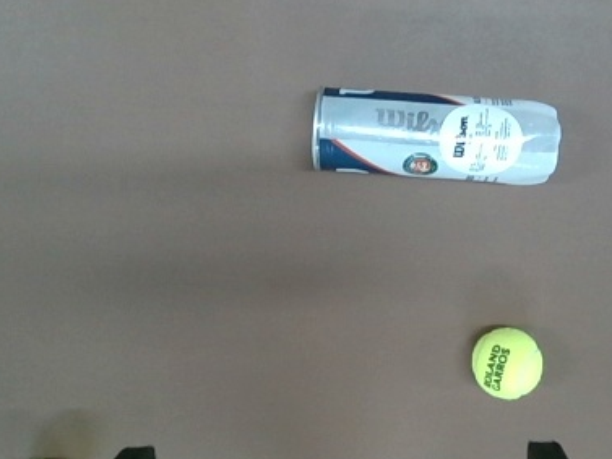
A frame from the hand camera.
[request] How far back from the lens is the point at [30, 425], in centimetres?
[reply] It's roughly 72.6cm from the lens.
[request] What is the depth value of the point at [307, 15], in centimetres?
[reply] Depth: 57.7cm.
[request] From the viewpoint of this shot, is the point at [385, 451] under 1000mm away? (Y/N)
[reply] Y
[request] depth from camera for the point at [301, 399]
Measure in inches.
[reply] Approximately 26.6in.
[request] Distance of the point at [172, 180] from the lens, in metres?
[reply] 0.634m from the camera.
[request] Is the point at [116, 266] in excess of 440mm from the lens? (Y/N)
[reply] Y
